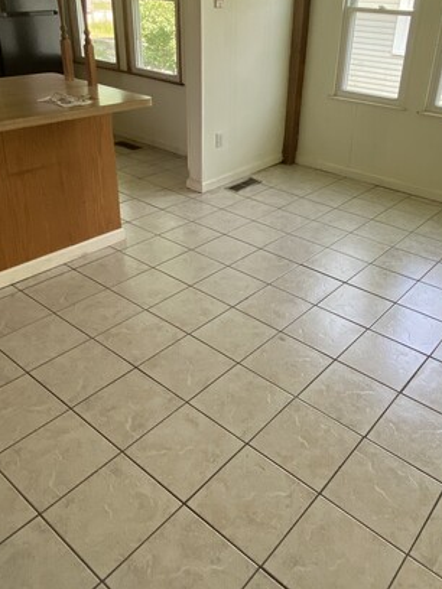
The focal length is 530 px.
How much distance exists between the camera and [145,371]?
2.46 meters

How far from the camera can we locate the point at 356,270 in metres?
3.24

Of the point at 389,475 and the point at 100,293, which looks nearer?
the point at 389,475

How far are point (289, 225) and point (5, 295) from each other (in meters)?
1.92

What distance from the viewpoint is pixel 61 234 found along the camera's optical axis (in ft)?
10.6

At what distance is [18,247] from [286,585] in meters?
2.25

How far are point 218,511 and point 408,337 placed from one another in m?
1.36

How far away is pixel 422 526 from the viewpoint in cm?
181

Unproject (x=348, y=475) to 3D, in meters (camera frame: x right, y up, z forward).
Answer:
(0.48, -0.65, 1.98)

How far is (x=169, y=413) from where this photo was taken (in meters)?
2.24

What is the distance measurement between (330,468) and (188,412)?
0.61 metres

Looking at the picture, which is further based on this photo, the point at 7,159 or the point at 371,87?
the point at 371,87

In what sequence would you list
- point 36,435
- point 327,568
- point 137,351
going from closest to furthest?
point 327,568, point 36,435, point 137,351

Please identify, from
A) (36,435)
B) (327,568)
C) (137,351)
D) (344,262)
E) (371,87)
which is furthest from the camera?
(371,87)

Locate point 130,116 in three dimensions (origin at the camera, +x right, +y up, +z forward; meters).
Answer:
(-0.91, 1.86, 5.34)

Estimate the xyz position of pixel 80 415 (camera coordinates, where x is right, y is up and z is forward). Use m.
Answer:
(-0.56, -0.47, 2.24)

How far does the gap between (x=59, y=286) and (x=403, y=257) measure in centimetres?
215

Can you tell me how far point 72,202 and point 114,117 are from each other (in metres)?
2.62

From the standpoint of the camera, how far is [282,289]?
10.0ft

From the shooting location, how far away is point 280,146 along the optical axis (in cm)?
487

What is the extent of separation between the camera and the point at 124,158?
5.03m

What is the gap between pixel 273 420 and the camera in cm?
220

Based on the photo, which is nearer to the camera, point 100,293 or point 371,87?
point 100,293
